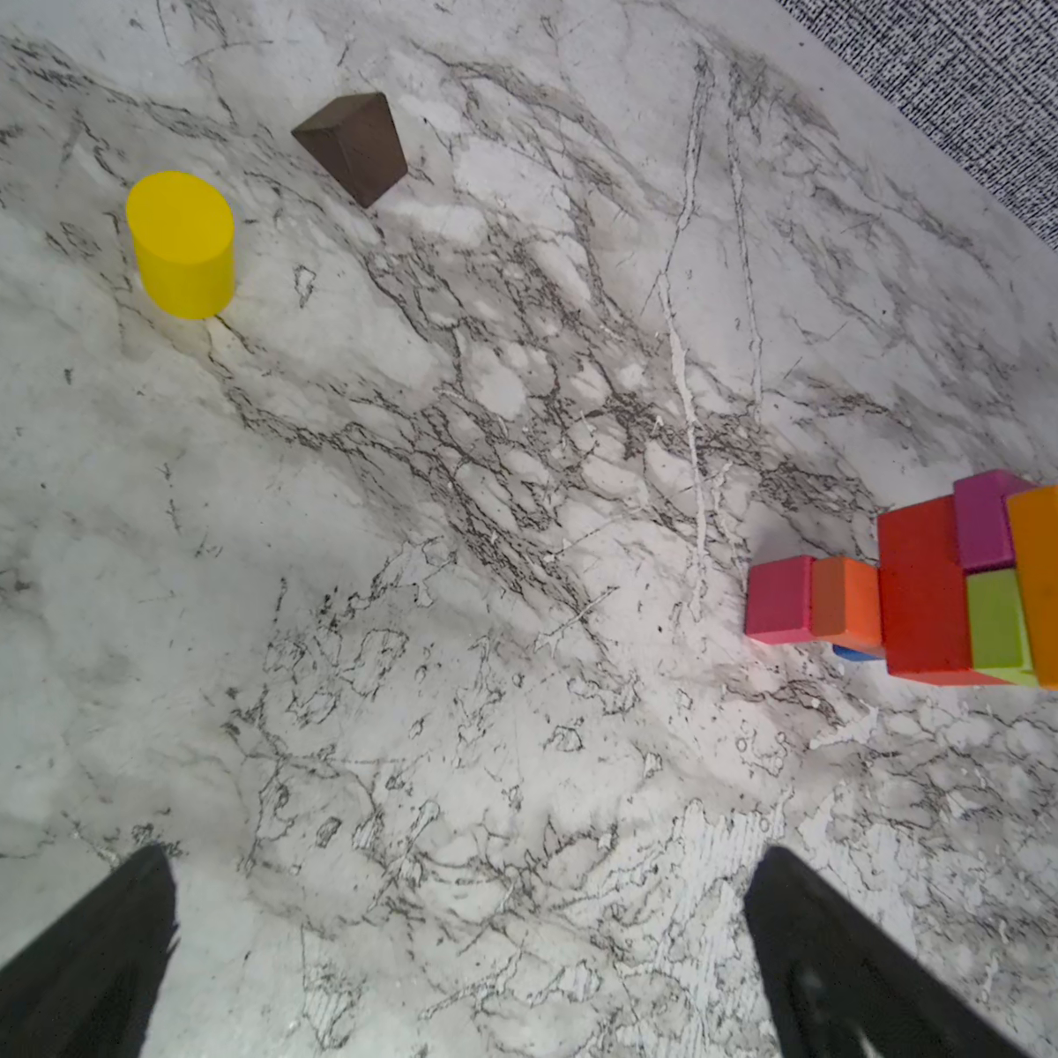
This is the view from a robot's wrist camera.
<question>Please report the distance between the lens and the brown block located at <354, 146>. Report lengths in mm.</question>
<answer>It's roughly 226mm from the lens.</answer>
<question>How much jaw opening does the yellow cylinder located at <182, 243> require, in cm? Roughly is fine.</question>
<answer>That'd be about 3cm.</answer>
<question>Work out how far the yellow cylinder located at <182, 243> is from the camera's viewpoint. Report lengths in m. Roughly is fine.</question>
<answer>0.18m or so.</answer>
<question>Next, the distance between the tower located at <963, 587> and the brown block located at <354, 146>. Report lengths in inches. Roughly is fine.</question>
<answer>Roughly 10in.</answer>
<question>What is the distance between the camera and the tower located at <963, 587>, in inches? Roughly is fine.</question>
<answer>About 8in.</answer>
